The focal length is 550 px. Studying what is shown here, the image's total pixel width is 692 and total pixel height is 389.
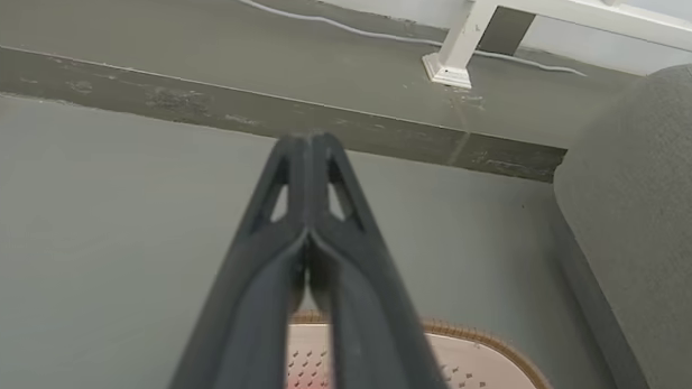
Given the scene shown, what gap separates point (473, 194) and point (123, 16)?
0.57 m

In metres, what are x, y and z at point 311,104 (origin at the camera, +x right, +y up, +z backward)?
(-0.047, 0.123, -0.741)

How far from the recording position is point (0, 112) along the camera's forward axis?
25.32 inches

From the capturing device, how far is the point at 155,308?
1.805ft

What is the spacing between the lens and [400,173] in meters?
0.81

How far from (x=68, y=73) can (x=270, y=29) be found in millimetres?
320

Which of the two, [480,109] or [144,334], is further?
[480,109]

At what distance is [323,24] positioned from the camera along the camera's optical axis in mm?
906

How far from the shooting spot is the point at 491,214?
80.8 cm

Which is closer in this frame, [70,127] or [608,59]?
[70,127]

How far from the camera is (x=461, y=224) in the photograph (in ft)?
2.54

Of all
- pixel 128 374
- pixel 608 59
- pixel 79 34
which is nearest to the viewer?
pixel 128 374

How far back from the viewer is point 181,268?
58.9cm

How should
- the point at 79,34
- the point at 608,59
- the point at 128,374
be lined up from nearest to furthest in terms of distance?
the point at 128,374, the point at 79,34, the point at 608,59

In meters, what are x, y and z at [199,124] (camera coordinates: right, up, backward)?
(-0.204, 0.096, -0.741)

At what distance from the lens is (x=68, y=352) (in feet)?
1.62

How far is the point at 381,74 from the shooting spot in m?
0.85

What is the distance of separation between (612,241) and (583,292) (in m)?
0.08

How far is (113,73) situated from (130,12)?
0.14 m

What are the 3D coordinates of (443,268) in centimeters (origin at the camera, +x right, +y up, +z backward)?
(11.8, -8.9, -71.0)

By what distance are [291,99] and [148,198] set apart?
231 millimetres

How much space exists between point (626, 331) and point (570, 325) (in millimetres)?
127
